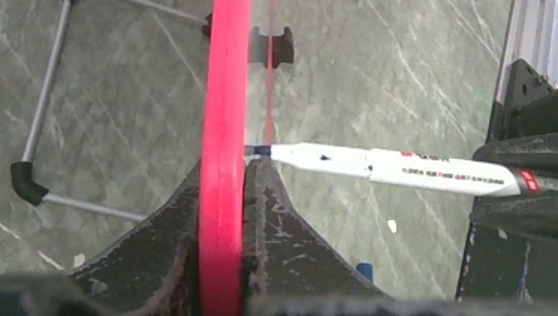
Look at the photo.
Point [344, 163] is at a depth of 0.187 m.
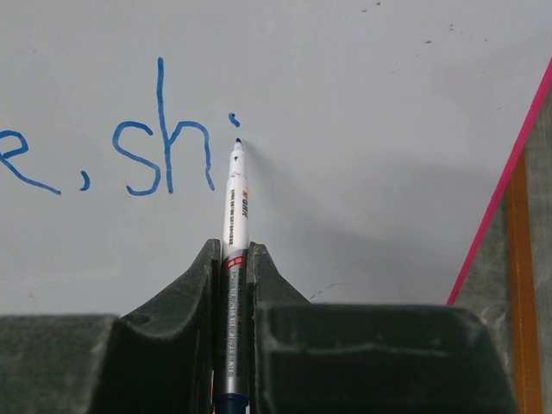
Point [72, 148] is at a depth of 0.189 m.
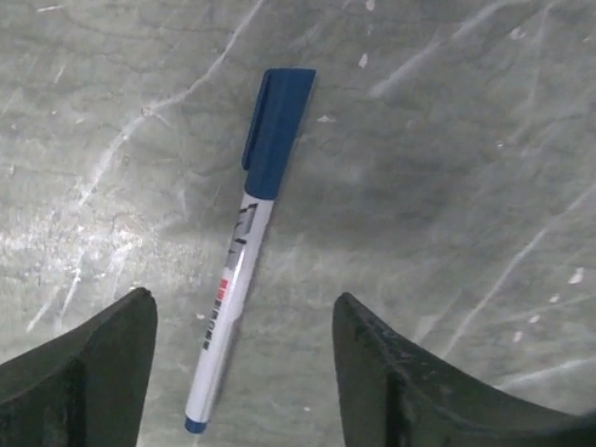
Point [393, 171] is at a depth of 0.176 m.
